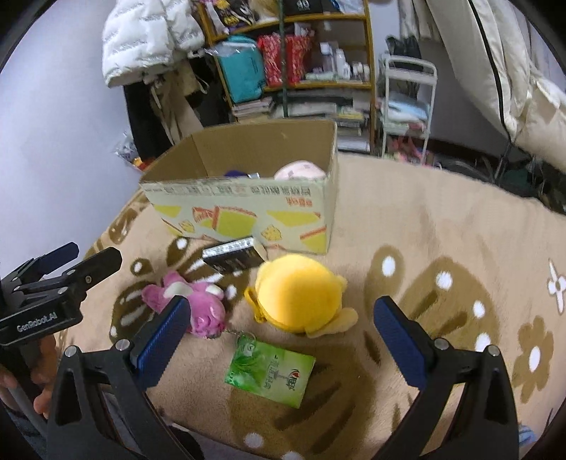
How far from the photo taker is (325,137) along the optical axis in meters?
0.282

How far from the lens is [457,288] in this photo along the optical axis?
19.4 centimetres

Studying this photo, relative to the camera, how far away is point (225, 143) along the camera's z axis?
0.327 meters

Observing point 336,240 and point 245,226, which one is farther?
point 336,240

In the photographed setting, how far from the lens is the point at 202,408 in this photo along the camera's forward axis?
0.172m

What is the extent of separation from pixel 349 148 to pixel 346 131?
3.45 inches

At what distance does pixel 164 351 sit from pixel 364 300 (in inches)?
8.08

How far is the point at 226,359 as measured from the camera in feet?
0.672

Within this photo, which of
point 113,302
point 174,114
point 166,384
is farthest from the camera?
point 174,114

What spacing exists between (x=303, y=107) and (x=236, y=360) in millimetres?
1031

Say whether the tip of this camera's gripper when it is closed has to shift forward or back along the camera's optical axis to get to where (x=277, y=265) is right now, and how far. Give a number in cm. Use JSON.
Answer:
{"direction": "forward", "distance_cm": 9.8}

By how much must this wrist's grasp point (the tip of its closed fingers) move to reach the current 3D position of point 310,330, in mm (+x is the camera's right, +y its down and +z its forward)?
(25, 51, 56)

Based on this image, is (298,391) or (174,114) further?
(174,114)

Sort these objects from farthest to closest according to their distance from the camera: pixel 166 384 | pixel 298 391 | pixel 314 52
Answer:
1. pixel 314 52
2. pixel 166 384
3. pixel 298 391

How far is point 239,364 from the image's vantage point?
175 millimetres

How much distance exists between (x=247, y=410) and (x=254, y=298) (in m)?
0.128

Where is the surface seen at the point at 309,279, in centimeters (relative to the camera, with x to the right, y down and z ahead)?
(2.5, 4.2, 20.1)

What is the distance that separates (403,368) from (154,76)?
1.157m

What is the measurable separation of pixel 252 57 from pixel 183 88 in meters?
0.384

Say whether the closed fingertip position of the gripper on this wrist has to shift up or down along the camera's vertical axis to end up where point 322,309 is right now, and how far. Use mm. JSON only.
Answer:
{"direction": "down", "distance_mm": 30}

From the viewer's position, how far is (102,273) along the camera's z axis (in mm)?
112

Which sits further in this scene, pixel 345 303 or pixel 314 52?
pixel 314 52

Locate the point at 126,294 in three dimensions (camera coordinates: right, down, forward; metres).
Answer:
(-0.247, 0.095, 0.271)

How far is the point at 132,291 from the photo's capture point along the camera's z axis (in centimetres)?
27.3

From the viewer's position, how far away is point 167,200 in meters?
0.250

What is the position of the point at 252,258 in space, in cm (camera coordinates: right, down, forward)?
(-3.3, 2.7, 24.4)

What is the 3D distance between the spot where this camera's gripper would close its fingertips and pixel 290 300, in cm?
7.3
